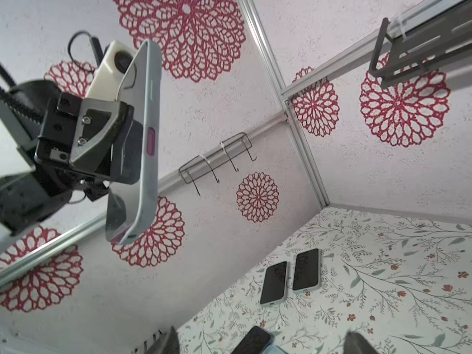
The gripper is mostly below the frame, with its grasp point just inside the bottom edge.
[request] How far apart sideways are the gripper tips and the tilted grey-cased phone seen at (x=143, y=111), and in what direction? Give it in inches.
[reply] Left 3.3 in.
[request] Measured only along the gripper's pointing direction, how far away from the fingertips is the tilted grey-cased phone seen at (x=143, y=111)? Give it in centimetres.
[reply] 12.6 cm.
